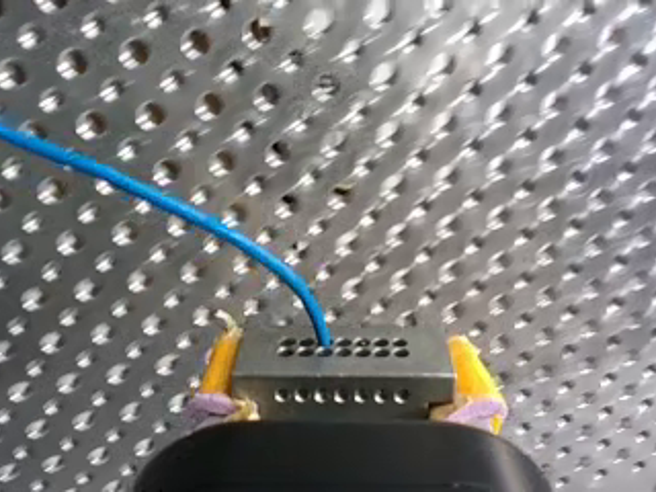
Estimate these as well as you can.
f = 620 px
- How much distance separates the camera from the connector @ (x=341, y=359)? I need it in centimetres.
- I'd say 11.7 cm.
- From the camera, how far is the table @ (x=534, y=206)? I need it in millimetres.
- I'd say 241 mm.
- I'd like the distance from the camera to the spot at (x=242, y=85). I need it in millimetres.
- It's about 211 mm away.
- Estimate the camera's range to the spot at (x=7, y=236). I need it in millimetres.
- I'd say 226 mm.
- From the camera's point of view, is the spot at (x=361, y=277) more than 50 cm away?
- No.
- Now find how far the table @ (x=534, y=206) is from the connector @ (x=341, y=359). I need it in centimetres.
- Just about 15.1 cm.
